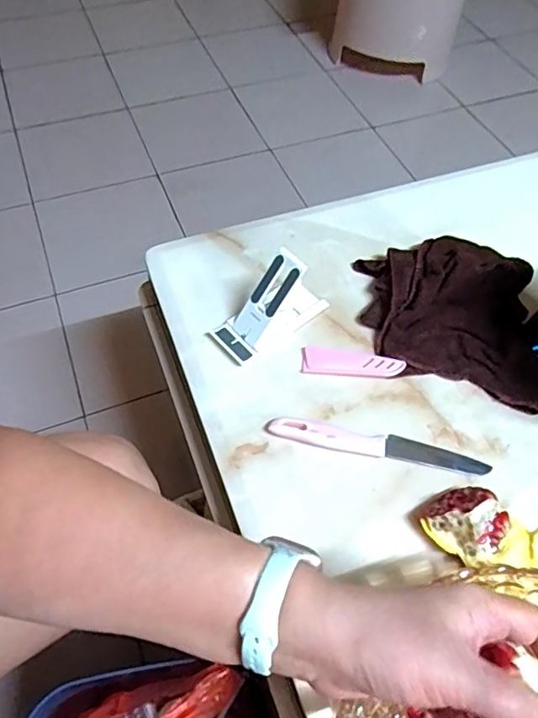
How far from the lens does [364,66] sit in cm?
162.6

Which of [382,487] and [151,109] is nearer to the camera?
[382,487]

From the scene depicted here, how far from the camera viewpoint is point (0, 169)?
1.300 meters

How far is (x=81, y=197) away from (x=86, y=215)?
56mm

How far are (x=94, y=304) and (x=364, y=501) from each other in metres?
0.823

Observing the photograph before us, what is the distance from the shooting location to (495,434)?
0.491 meters

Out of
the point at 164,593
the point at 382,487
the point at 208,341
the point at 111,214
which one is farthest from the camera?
the point at 111,214

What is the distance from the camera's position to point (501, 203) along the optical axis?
0.647 m

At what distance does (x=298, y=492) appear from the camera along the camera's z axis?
1.485 feet

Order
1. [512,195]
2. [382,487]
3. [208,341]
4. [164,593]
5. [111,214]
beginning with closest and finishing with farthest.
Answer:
[164,593] < [382,487] < [208,341] < [512,195] < [111,214]

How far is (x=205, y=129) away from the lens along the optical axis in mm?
1454

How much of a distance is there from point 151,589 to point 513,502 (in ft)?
1.050

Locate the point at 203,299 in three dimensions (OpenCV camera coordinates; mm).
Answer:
(-69, -62, 564)

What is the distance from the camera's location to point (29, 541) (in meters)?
0.286

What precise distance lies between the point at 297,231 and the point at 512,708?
500 millimetres

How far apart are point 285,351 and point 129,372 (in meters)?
0.556

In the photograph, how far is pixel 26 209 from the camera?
1.270m

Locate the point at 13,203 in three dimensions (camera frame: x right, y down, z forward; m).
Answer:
(-0.595, -0.362, 1.254)

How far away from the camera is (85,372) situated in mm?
1038

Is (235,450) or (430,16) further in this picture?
(430,16)

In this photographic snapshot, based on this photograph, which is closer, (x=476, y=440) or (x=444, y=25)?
(x=476, y=440)

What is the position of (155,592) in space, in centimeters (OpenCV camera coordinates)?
(-5.9, 12.1, 28.0)

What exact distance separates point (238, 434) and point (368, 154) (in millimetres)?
1266
